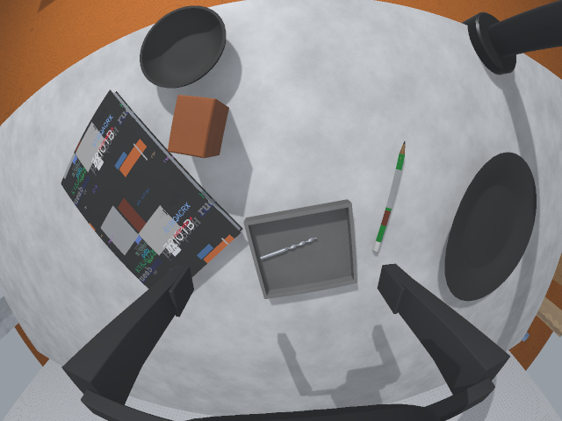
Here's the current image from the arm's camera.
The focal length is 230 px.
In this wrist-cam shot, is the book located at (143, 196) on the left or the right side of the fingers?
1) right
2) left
2) left

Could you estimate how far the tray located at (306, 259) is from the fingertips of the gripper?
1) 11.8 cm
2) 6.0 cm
1) 11.8 cm

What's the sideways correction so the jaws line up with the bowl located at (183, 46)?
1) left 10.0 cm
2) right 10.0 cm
1) left 10.0 cm

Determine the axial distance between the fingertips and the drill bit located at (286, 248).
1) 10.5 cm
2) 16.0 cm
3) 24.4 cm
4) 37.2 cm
1) 10.5 cm

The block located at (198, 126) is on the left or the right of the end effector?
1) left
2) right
1) left

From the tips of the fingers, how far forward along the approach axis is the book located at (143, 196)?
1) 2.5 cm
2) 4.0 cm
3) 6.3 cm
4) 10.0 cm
4) 10.0 cm

